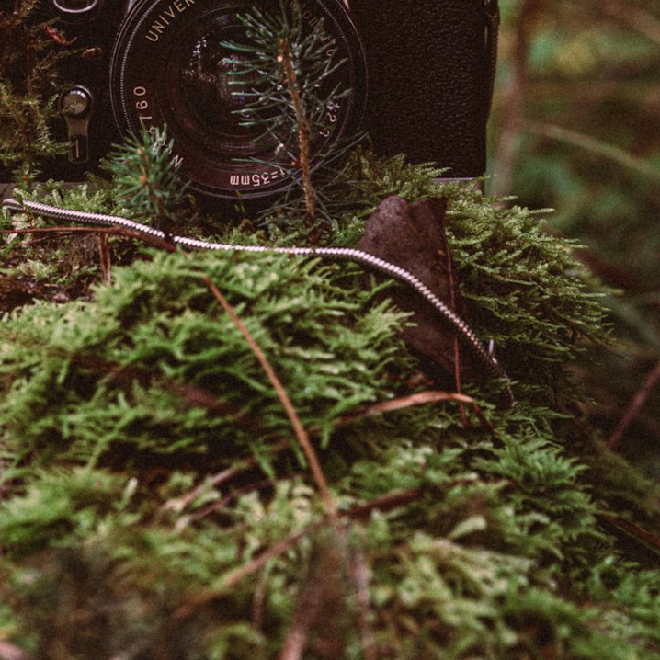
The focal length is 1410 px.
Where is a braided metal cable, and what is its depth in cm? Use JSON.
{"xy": [271, 251], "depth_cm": 32.6}
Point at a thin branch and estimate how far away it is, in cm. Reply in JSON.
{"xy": [281, 395], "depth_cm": 28.5}
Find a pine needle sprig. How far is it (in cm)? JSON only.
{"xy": [290, 91], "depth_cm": 34.0}
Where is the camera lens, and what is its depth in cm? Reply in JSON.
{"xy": [210, 74], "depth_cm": 36.6}
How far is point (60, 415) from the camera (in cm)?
29.0
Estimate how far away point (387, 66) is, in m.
0.383
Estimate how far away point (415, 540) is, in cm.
26.9
